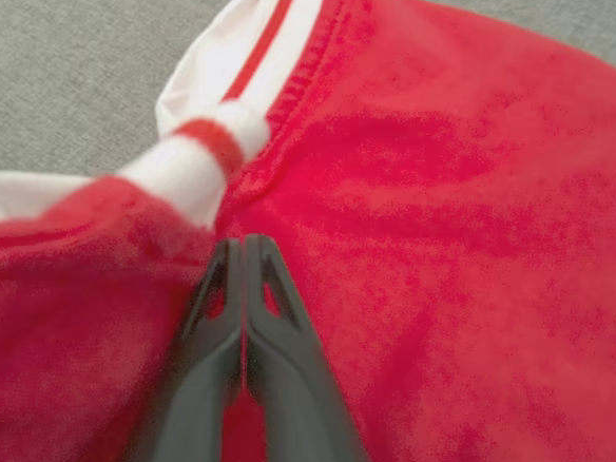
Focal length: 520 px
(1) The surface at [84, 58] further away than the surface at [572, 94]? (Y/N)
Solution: Y.
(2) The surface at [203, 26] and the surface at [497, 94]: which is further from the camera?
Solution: The surface at [203, 26].
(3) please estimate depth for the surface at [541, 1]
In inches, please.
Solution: Roughly 7.2 inches.
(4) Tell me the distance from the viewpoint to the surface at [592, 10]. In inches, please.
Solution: Roughly 7.1 inches.
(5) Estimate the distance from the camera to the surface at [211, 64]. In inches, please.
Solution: Roughly 5.2 inches.
